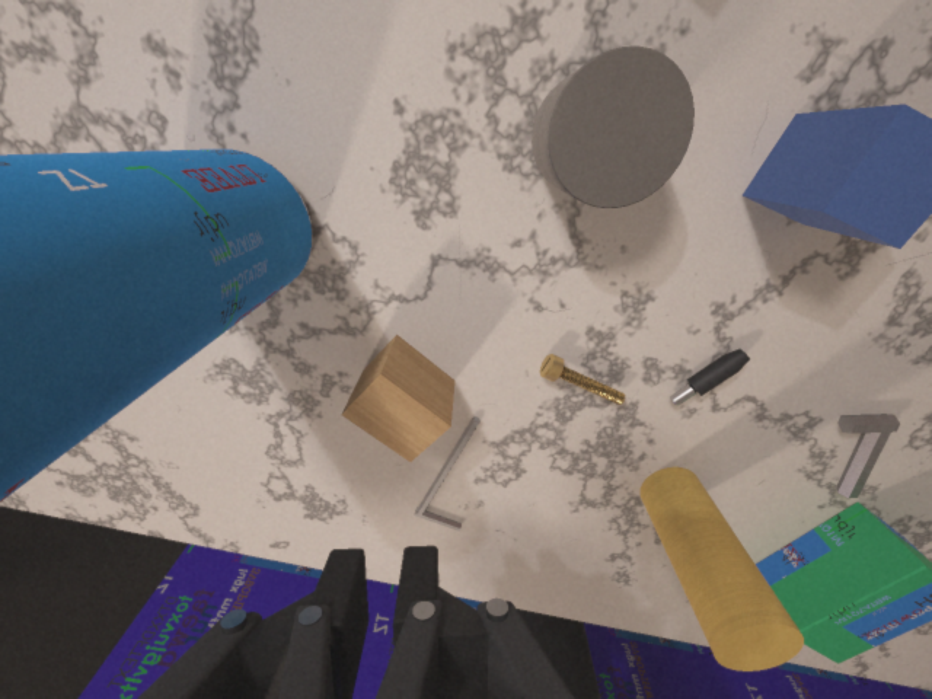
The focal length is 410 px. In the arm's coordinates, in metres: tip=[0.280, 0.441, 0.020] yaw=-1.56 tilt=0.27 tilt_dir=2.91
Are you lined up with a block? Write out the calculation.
Block: pixel (402, 399)
Going straight down, the gripper lands at: (416, 433)
Offset right in the picture: about -0.005 m
Offset up in the picture: about 0.016 m
Picture right, in the arm's axes = (cos(yaw), sin(yaw)) = (cos(-1.56), sin(-1.56)) = (0.011, -1.000)
Picture up, in the arm's axes = (-sin(yaw), cos(yaw)) = (1.000, 0.011)
Move = offset right * picture right + offset up * picture up = -0.005 * (0.011, -1.000) + 0.016 * (1.000, 0.011) = (0.016, 0.005) m
Goal = tip + move = (0.280, 0.441) + (0.016, 0.005) = (0.296, 0.446) m
Length of the move = sqrt(0.016^2 + 0.005^2) = 0.017 m
Lined up (within 0.02 m)? 0.017 < 0.02, so yes
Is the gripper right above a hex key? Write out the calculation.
Hex key: pixel (441, 478)
Going straight down, the gripper lands at: (416, 433)
Offset right in the picture: about 0.006 m
Offset up in the picture: about -0.054 m
Picture right, in the arm's axes = (cos(yaw), sin(yaw)) = (cos(-1.56), sin(-1.56)) = (0.011, -1.000)
Picture up, in the arm's axes = (-sin(yaw), cos(yaw)) = (1.000, 0.011)
Move = offset right * picture right + offset up * picture up = 0.006 * (0.011, -1.000) + (-0.054) * (1.000, 0.011) = (-0.054, -0.007) m
Goal = tip + move = (0.280, 0.441) + (-0.054, -0.007) = (0.226, 0.434) m
Length of the move = sqrt((-0.054)^2 + (-0.007)^2) = 0.054 m
Lined up (within 0.02 m)? 0.054 >= 0.02, so no
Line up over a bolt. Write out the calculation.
Bolt: pixel (555, 369)
Going straight down, the gripper lands at: (416, 433)
Offset right in the picture: about 0.057 m
Offset up in the picture: about 0.016 m
Picture right, in the arm's axes = (cos(yaw), sin(yaw)) = (cos(-1.56), sin(-1.56)) = (0.011, -1.000)
Picture up, in the arm's axes = (-sin(yaw), cos(yaw)) = (1.000, 0.011)
Move = offset right * picture right + offset up * picture up = 0.057 * (0.011, -1.000) + 0.016 * (1.000, 0.011) = (0.017, -0.057) m
Goal = tip + move = (0.280, 0.441) + (0.017, -0.057) = (0.297, 0.384) m
Length of the move = sqrt(0.017^2 + (-0.057)^2) = 0.059 m
Lined up to begin with (within 0.02 m)? 0.059 >= 0.02, so no
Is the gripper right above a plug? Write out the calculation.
Plug: pixel (711, 376)
Going straight down, the gripper lands at: (416, 433)
Offset right in the picture: about 0.126 m
Offset up in the picture: about 0.013 m
Picture right, in the arm's axes = (cos(yaw), sin(yaw)) = (cos(-1.56), sin(-1.56)) = (0.011, -1.000)
Picture up, in the arm's axes = (-sin(yaw), cos(yaw)) = (1.000, 0.011)
Move = offset right * picture right + offset up * picture up = 0.126 * (0.011, -1.000) + 0.013 * (1.000, 0.011) = (0.014, -0.126) m
Goal = tip + move = (0.280, 0.441) + (0.014, -0.126) = (0.294, 0.315) m
Length of the move = sqrt(0.014^2 + (-0.126)^2) = 0.127 m
Lined up (within 0.02 m)? 0.127 >= 0.02, so no
